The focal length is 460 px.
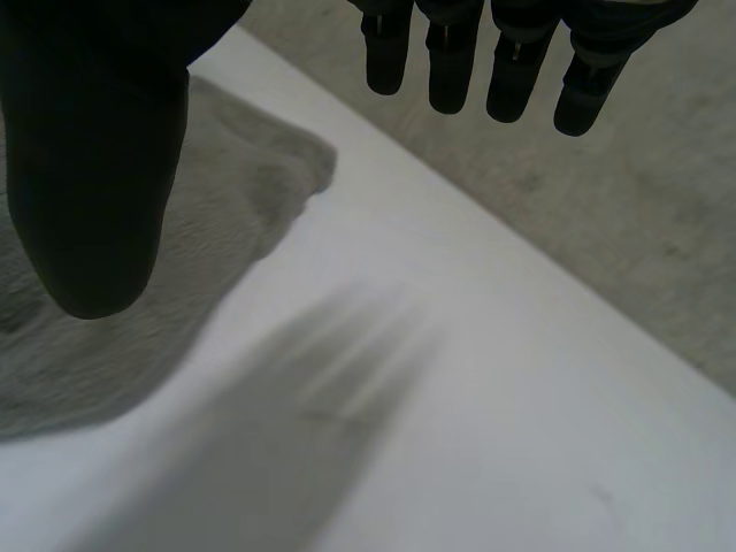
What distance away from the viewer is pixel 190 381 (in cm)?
23.9

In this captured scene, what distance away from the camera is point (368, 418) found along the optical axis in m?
0.276

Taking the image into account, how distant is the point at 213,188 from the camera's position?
37.5 centimetres

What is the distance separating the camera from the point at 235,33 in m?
0.757

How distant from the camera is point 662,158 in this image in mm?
565

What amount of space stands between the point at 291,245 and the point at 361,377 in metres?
0.128

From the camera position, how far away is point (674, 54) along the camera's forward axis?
0.529m

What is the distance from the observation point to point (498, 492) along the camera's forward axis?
280 mm

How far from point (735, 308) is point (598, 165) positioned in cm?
25.3

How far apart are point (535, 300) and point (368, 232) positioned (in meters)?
0.218

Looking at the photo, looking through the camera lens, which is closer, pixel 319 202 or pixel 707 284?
pixel 319 202

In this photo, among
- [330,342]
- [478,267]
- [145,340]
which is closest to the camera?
[145,340]

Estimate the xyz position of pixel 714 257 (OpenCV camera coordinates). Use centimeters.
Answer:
(44.6, -1.9, 57.0)

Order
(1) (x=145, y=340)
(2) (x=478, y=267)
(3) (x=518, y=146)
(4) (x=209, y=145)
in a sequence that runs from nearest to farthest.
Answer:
1. (1) (x=145, y=340)
2. (4) (x=209, y=145)
3. (2) (x=478, y=267)
4. (3) (x=518, y=146)

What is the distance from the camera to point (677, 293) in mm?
603

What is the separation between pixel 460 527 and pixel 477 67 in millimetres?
589

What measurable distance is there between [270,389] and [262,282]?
3.46 inches

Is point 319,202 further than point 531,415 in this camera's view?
Yes

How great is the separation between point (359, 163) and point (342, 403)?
36.6 cm

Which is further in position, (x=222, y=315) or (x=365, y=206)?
(x=365, y=206)

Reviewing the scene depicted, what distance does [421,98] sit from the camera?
0.690 m

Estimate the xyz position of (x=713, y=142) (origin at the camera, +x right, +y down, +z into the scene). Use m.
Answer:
(0.418, -0.156, 0.536)

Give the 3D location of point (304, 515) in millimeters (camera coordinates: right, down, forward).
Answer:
(-29, 116, 215)
